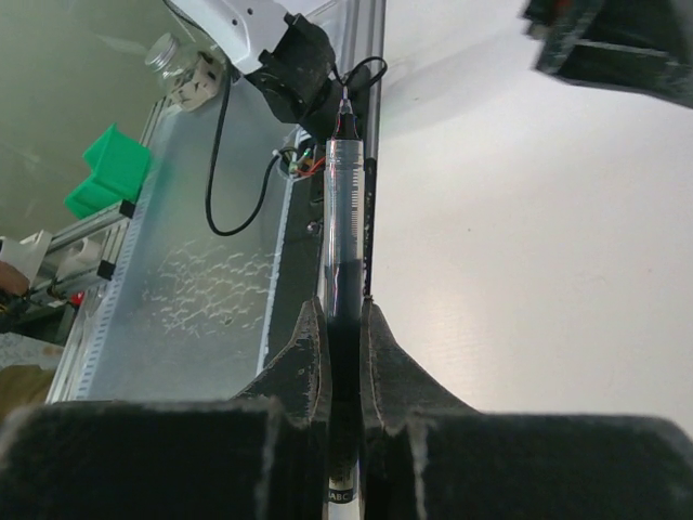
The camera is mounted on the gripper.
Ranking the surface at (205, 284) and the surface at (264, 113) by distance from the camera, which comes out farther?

the surface at (264, 113)

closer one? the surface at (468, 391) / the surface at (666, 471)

the surface at (666, 471)

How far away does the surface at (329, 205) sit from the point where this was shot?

approx. 11.4 cm

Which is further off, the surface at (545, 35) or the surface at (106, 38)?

the surface at (106, 38)

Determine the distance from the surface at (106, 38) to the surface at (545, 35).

approx. 202.0 cm

